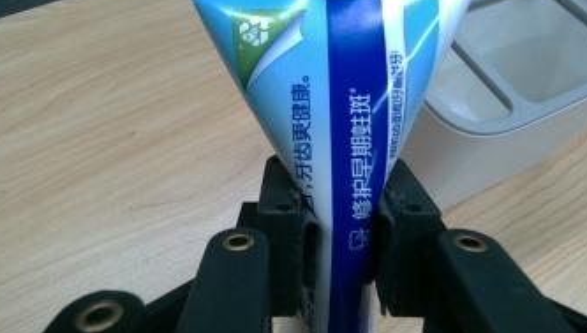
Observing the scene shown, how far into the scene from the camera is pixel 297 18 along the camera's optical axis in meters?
0.07

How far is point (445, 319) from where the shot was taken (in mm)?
70

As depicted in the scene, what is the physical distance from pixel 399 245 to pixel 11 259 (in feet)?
0.84

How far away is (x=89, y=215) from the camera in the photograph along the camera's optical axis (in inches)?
9.92

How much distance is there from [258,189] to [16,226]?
0.517 feet

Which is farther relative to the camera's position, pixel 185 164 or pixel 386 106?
pixel 185 164

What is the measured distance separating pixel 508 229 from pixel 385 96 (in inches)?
8.89

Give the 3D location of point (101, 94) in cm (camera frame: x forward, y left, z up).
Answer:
(30.1, 15.2, 5.7)

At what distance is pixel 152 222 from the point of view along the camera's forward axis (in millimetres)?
251

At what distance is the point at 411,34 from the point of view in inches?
3.00

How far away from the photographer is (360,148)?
81 mm

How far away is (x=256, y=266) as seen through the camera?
0.07 meters

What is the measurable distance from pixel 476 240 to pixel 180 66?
0.29 meters

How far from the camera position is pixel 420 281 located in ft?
0.26

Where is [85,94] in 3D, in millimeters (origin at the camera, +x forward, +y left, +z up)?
(300, 164, 57)

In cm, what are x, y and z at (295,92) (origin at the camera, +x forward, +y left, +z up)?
(7.8, 0.0, 1.5)

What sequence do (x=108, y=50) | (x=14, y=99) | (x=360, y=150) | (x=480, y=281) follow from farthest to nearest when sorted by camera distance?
1. (x=108, y=50)
2. (x=14, y=99)
3. (x=360, y=150)
4. (x=480, y=281)

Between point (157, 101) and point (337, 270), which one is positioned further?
point (157, 101)

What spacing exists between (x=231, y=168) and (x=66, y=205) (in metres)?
0.11

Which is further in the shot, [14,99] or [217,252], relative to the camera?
[14,99]

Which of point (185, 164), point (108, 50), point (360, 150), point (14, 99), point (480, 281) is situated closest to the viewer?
point (480, 281)

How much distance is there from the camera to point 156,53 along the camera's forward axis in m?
0.32
